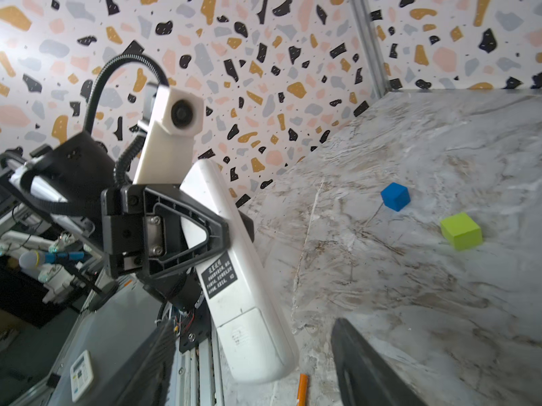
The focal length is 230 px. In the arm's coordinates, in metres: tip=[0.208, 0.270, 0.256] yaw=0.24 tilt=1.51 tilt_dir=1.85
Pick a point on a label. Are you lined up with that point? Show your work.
Label: at (219, 275)
Going straight down, the gripper lands at: (293, 373)
Gap right in the image ≈ -0.028 m
Gap up in the image ≈ 0.047 m
Image right, in the arm's axes = (cos(yaw), sin(yaw)) = (cos(0.24), sin(0.24)) = (0.971, 0.238)
Image up, in the arm's axes = (-sin(yaw), cos(yaw)) = (-0.238, 0.971)
Move = gap right × image right + gap up × image up = -0.028 × (0.971, 0.238) + 0.047 × (-0.238, 0.971) = (-0.038, 0.039) m
Target = tip + move = (0.208, 0.270) + (-0.038, 0.039) = (0.170, 0.309) m
Length of the move = √((-0.038)² + 0.039²) = 0.054 m
Lined up (within 0.02 m)? 0.054 ≥ 0.02, so no
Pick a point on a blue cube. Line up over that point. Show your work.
Blue cube: at (395, 196)
Going straight down, the gripper lands at: (293, 373)
Gap right in the image ≈ 0.155 m
Gap up in the image ≈ 0.271 m
Image right, in the arm's axes = (cos(yaw), sin(yaw)) = (cos(0.24), sin(0.24)) = (0.971, 0.238)
Image up, in the arm's axes = (-sin(yaw), cos(yaw)) = (-0.238, 0.971)
Move = gap right × image right + gap up × image up = 0.155 × (0.971, 0.238) + 0.271 × (-0.238, 0.971) = (0.086, 0.300) m
Target = tip + move = (0.208, 0.270) + (0.086, 0.300) = (0.294, 0.570) m
Length of the move = √(0.086² + 0.300²) = 0.312 m
Lined up before the move (within 0.02 m)? 0.312 ≥ 0.02, so no
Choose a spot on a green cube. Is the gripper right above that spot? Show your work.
Green cube: at (461, 230)
Going straight down, the gripper lands at: (293, 373)
Gap right in the image ≈ 0.182 m
Gap up in the image ≈ 0.170 m
Image right, in the arm's axes = (cos(yaw), sin(yaw)) = (cos(0.24), sin(0.24)) = (0.971, 0.238)
Image up, in the arm's axes = (-sin(yaw), cos(yaw)) = (-0.238, 0.971)
Move = gap right × image right + gap up × image up = 0.182 × (0.971, 0.238) + 0.170 × (-0.238, 0.971) = (0.136, 0.208) m
Target = tip + move = (0.208, 0.270) + (0.136, 0.208) = (0.344, 0.478) m
Length of the move = √(0.136² + 0.208²) = 0.249 m
Lined up (within 0.02 m)? 0.249 ≥ 0.02, so no
